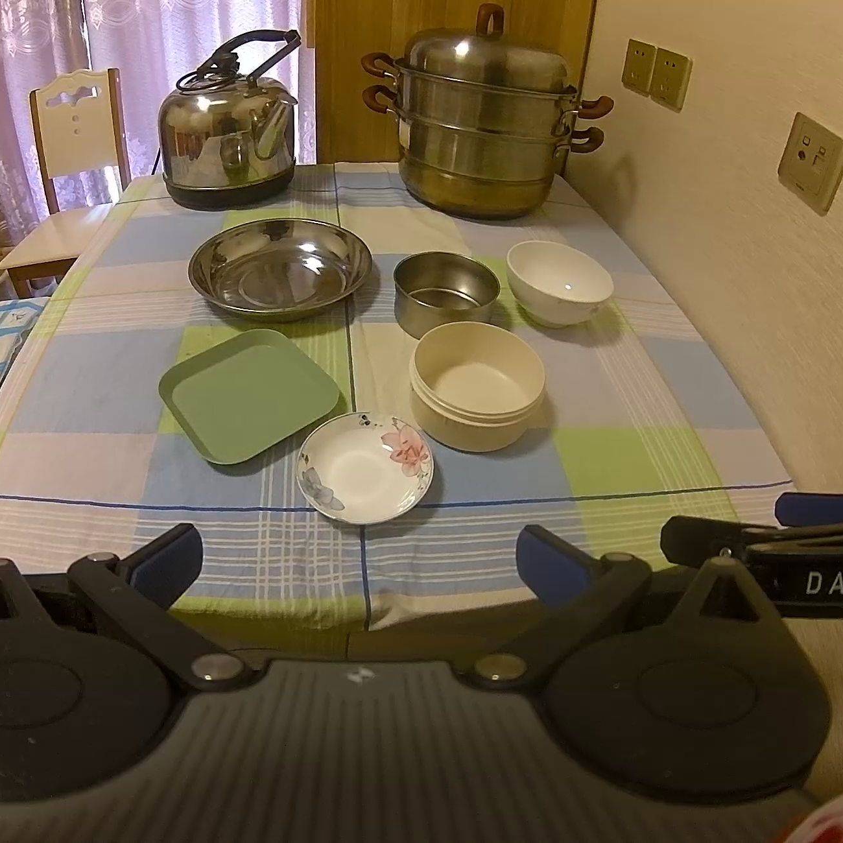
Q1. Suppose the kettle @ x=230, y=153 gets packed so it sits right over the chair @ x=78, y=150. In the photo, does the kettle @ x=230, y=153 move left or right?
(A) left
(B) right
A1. A

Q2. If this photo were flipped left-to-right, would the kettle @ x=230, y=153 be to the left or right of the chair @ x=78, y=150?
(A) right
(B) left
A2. B

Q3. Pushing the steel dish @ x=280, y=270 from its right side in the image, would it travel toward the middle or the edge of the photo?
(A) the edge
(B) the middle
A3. A

